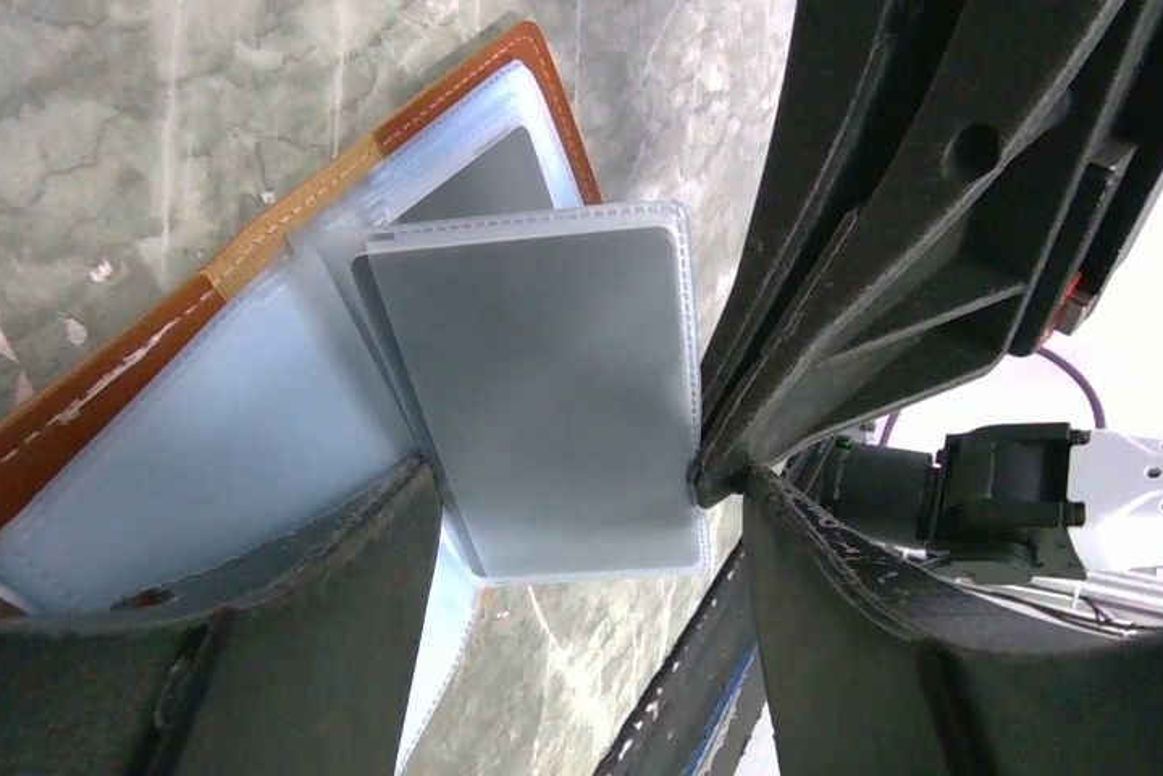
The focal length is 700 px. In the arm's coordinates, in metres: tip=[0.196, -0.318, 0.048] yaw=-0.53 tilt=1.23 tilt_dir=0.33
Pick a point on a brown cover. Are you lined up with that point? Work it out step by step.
Brown cover: at (10, 461)
Spot straight below the gripper: (596, 474)
Offset right in the picture ≈ -0.087 m
Offset up in the picture ≈ 0.013 m
Picture right, in the arm's axes = (cos(yaw), sin(yaw)) = (cos(-0.53), sin(-0.53)) = (0.863, -0.506)
Picture up, in the arm's axes = (-sin(yaw), cos(yaw)) = (0.506, 0.863)
Move = offset right × picture right + offset up × picture up = -0.087 × (0.863, -0.506) + 0.013 × (0.506, 0.863) = (-0.069, 0.055) m
Target = tip + move = (0.196, -0.318) + (-0.069, 0.055) = (0.127, -0.263) m
Length of the move = √((-0.069)² + 0.055²) = 0.088 m
Lined up (within 0.02 m)? 0.088 ≥ 0.02, so no
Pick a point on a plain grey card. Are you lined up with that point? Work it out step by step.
Plain grey card: at (533, 306)
Spot straight below the gripper: (596, 474)
Offset right in the picture ≈ -0.030 m
Offset up in the picture ≈ 0.035 m
Picture right, in the arm's axes = (cos(yaw), sin(yaw)) = (cos(-0.53), sin(-0.53)) = (0.863, -0.506)
Picture up, in the arm's axes = (-sin(yaw), cos(yaw)) = (0.506, 0.863)
Move = offset right × picture right + offset up × picture up = -0.030 × (0.863, -0.506) + 0.035 × (0.506, 0.863) = (-0.008, 0.045) m
Target = tip + move = (0.196, -0.318) + (-0.008, 0.045) = (0.188, -0.273) m
Length of the move = √((-0.008)² + 0.045²) = 0.046 m
Lined up (within 0.02 m)? 0.046 ≥ 0.02, so no
